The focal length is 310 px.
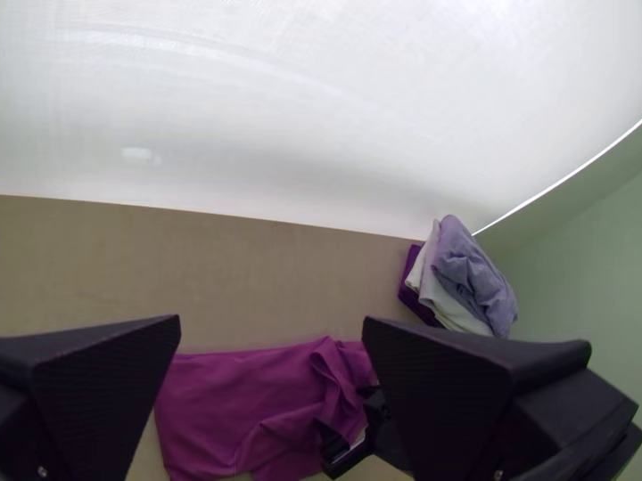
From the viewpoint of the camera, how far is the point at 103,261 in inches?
12.88

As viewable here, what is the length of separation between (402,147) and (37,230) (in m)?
0.594

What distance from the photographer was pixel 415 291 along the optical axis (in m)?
0.608

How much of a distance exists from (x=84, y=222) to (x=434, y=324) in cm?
68.4

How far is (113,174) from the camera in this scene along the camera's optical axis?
1.244 ft

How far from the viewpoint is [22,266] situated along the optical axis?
0.250 meters

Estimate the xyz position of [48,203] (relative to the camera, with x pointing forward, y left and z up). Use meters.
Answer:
(0.301, 0.373, 0.055)

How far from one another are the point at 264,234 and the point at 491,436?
0.471 metres

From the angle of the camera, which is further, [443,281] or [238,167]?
[443,281]

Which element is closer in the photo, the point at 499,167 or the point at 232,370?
the point at 232,370

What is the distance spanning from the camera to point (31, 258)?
0.262 metres

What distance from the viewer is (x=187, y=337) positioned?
14.03 inches

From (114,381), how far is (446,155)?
640 millimetres

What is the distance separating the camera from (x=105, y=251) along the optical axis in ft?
1.093

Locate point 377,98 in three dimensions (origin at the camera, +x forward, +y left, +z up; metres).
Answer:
(0.404, -0.087, 0.202)

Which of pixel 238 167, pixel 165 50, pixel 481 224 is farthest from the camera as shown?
pixel 481 224

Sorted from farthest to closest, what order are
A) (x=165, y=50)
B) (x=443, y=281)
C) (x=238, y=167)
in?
(x=443, y=281)
(x=238, y=167)
(x=165, y=50)

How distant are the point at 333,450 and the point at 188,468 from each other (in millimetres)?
177

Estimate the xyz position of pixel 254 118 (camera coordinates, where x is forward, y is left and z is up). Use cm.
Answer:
(38.5, 8.5, 16.5)

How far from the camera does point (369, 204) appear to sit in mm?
651

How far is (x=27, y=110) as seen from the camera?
219 millimetres

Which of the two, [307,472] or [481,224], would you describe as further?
[481,224]

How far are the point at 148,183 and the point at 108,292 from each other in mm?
192
